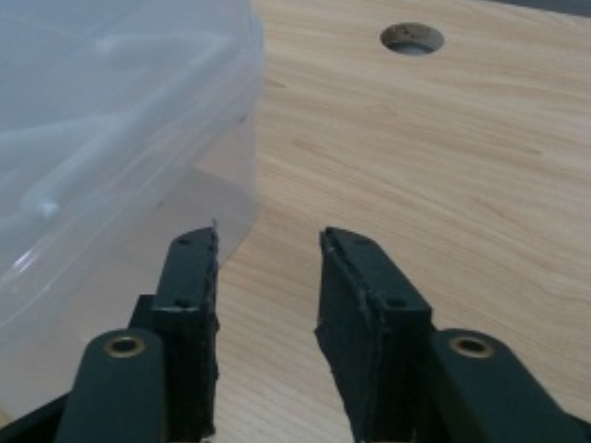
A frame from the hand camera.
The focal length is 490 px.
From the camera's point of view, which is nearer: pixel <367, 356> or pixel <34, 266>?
Pixel <367, 356>
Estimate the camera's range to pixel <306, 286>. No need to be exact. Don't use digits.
Twenty-six centimetres
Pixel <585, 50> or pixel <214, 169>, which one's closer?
Pixel <214, 169>
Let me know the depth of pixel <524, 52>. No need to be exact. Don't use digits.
Forty centimetres
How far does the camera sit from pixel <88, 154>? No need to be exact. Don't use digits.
Fifteen centimetres
